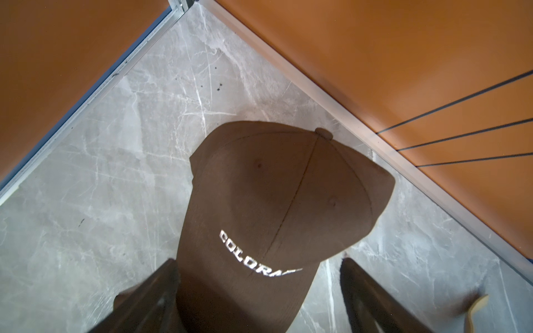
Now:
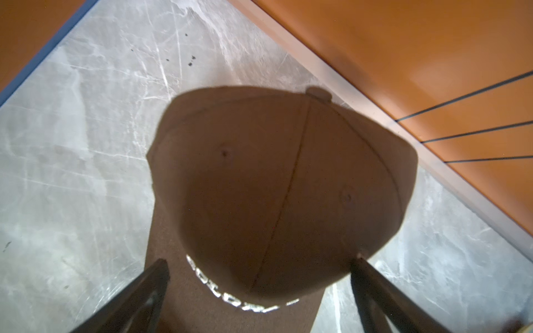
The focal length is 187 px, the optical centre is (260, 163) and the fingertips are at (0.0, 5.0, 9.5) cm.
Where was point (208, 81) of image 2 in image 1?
[231, 102]
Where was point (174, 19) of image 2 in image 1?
[207, 56]
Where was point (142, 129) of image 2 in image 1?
[182, 137]
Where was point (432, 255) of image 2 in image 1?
[404, 238]
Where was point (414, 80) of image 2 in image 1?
[385, 104]
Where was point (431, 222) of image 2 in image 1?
[403, 212]
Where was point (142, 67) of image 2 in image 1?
[183, 91]
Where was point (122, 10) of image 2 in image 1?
[169, 50]
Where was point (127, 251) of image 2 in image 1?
[169, 228]
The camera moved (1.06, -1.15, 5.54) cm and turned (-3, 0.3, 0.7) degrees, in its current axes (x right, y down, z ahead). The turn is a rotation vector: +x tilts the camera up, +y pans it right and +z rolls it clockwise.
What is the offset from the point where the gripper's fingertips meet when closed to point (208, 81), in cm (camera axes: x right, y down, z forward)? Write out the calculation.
Match in image 1: (231, 102)
Lens distortion: small
Corrected for the turn = (231, 102) rotated by (3, -0.3, -0.7) degrees = (229, 91)
Disparity in x = 229 - 208 = 21 px
Pixels from centre = 229 - 260 = -31 px
Depth = (focal length * move right - pixels from centre * move ahead) / disparity = (187 * 1.06 - (-31) * 5.54) / 21 = (198.22 - (-171.74)) / 21 = 369.96 / 21 = 17.6 cm
Right of the camera ~ -4.9 cm
Down from the camera ~ -7.2 cm
From the fingertips = (right, down, depth) - fingertips = (-4.9, -7.2, 17.6) - (0.0, 5.0, 9.5) = (-4.9, -12.2, 8.1) cm
If I closed now, would that point be between the fingertips? no
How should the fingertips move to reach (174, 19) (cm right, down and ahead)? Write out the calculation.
Match in image 1: (207, 56)
Lens distortion: small
Corrected for the turn = (207, 56) rotated by (3, -0.3, -0.7) degrees = (203, 43)
Disparity in x = 203 - 174 = 29 px
Pixels from centre = 203 - 260 = -57 px
Depth = (focal length * move right - pixels from centre * move ahead) / disparity = (187 * 1.06 - (-57) * 5.54) / 29 = (198.22 - (-315.78)) / 29 = 514 / 29 = 17.7 cm
Right of the camera ~ -8.2 cm
Down from the camera ~ -12.8 cm
From the fingertips = (right, down, depth) - fingertips = (-8.2, -12.8, 17.7) - (0.0, 5.0, 9.5) = (-8.2, -17.8, 8.2) cm
If I closed now, would that point be between the fingertips? no
